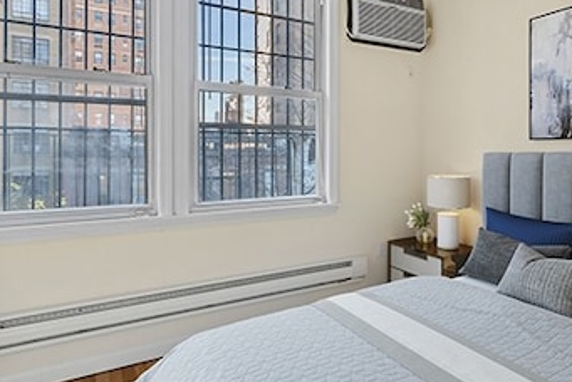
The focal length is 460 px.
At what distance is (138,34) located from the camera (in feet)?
9.40

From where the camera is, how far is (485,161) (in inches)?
115

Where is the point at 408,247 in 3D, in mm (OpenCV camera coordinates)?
(916, 410, 3323)

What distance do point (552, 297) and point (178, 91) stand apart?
7.58 ft

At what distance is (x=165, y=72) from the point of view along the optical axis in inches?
112

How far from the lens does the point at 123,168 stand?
9.58ft

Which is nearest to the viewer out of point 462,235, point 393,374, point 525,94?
point 393,374

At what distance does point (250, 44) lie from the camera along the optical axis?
10.4ft

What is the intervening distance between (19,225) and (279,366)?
70.1 inches

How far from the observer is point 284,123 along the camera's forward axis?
10.9 ft

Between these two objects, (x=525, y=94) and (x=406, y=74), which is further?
(x=406, y=74)

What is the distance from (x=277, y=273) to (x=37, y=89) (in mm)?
1757

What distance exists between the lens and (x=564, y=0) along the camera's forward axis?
7.86 feet

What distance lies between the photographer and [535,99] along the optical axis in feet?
8.49

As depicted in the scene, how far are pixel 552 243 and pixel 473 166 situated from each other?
99 centimetres

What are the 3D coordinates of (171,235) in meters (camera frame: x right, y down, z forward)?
(-0.65, 0.25, 2.97)

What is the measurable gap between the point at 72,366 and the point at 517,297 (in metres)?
2.37

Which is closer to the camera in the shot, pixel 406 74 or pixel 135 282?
pixel 135 282

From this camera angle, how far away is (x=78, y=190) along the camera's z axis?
2.87 metres

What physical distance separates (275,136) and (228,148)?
1.13 feet

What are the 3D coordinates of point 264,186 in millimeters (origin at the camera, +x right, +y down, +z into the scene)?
(-124, -39, 3314)

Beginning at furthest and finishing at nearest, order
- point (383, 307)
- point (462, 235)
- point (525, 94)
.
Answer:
point (462, 235), point (525, 94), point (383, 307)

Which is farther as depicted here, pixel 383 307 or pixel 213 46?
pixel 213 46
